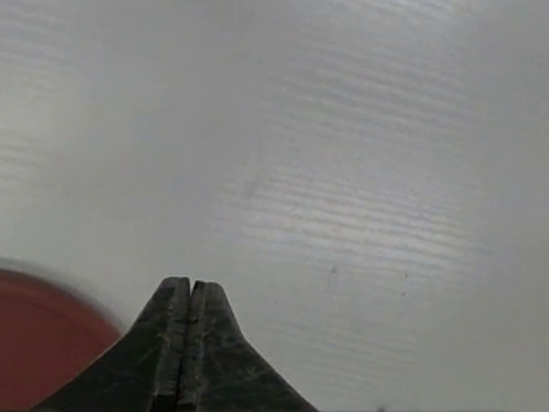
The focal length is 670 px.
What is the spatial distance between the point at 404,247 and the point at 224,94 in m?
0.09

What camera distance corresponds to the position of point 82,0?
0.21 metres

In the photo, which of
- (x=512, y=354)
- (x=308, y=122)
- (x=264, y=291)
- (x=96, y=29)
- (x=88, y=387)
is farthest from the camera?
(x=512, y=354)

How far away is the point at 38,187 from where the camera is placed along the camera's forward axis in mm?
232

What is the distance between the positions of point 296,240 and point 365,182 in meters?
0.03

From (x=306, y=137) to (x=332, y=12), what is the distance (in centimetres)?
4.4

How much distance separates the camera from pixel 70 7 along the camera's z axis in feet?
0.70

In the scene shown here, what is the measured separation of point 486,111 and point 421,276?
0.07 m

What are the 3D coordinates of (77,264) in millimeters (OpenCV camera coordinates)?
(-74, 22, 245)

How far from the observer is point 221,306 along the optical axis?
0.12 metres

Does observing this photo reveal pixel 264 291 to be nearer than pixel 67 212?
No

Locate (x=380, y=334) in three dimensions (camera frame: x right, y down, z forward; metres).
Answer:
(0.043, 0.053, 0.280)

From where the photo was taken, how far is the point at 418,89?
0.808 ft

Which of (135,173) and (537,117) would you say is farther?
(537,117)

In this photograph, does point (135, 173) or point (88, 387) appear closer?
point (88, 387)

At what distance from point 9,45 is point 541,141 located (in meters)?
0.20

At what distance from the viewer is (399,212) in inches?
10.31

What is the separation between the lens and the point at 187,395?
8.2 centimetres

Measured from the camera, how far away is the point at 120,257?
247 millimetres

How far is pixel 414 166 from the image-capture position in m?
0.26

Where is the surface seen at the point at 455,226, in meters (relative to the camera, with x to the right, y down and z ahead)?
(0.070, 0.008, 0.269)

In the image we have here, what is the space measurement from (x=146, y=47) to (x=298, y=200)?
0.08m

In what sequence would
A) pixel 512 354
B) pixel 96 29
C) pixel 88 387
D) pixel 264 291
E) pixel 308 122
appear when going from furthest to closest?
pixel 512 354
pixel 264 291
pixel 308 122
pixel 96 29
pixel 88 387
